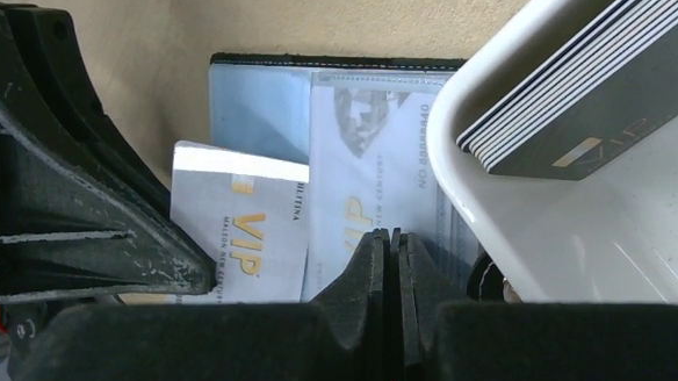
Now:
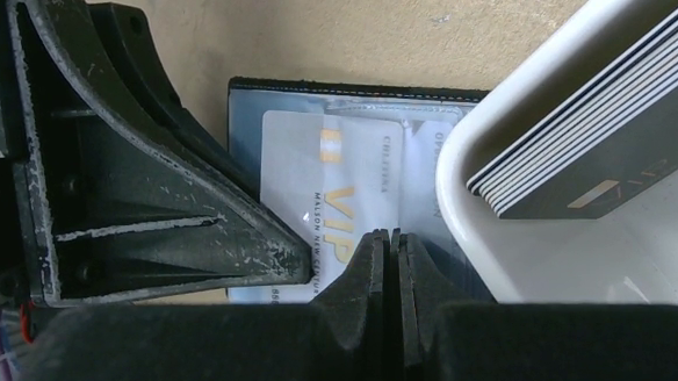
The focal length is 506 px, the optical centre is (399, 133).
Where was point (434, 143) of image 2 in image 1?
[420, 115]
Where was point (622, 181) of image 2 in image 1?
[605, 140]
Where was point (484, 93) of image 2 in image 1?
[467, 60]
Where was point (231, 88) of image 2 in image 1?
[213, 64]
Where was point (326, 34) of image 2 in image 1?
[308, 7]
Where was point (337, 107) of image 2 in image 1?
[322, 80]
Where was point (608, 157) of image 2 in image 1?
[594, 111]
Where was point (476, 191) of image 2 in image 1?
[466, 147]
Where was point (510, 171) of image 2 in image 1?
[500, 126]
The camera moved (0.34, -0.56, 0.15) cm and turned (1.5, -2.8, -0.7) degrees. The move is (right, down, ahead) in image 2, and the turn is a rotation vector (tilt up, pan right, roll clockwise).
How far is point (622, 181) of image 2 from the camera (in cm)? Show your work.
Match in image 1: (605, 140)
Lens distortion: small
Corrected for the turn = (605, 140) rotated by (-1.5, 2.8, 0.7) degrees = (634, 156)
Disparity in y = 156 - 181 = -25 px
Pixels from centre = 156 - 133 = 23 px
Depth = (focal length * move down - pixels from centre * move ahead) / disparity = (506 * (-0.56) - 23 * 0.15) / (-25) = (-283.36 - 3.45) / (-25) = -286.81 / (-25) = 11.5 cm
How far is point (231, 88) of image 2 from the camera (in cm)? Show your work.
Match in image 1: (213, 64)
Lens distortion: small
Corrected for the turn = (213, 64) rotated by (-1.5, 2.8, 0.7) degrees = (242, 76)
Disparity in y = 76 - 88 = -12 px
Pixels from centre = 76 - 133 = -57 px
Depth = (focal length * move down - pixels from centre * move ahead) / disparity = (506 * (-0.56) - (-57) * 0.15) / (-12) = (-283.36 - (-8.55)) / (-12) = -274.81 / (-12) = 22.9 cm
